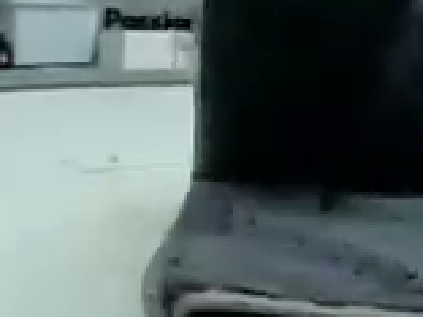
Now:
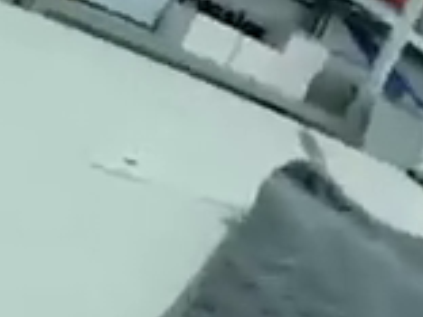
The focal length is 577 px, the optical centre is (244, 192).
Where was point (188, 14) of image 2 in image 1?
[118, 37]
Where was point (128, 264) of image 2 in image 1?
[131, 214]
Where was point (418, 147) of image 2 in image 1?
hidden
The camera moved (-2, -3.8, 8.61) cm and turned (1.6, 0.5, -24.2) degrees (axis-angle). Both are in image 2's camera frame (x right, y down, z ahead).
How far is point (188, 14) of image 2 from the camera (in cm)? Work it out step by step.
Match in image 1: (118, 37)
Lens distortion: too large to triangulate
Depth by eye ≈ 217.1 cm
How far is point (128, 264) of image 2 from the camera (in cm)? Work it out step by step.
Match in image 1: (131, 214)
Lens distortion: small
With the camera's turn undone = (131, 214) rotated by (-1.6, -0.5, 24.2) degrees = (123, 180)
Shift in y = 180 - 264 = -84 px
Pixels from centre = 180 - 192 = -12 px
Depth = (focal length × move down - pixels from centre × move ahead) / shift = (577 × (-3.8) - (-12) × 8.61) / (-84) = (-2192.6 - (-103.32)) / (-84) = -2089.28 / (-84) = 24.9 cm
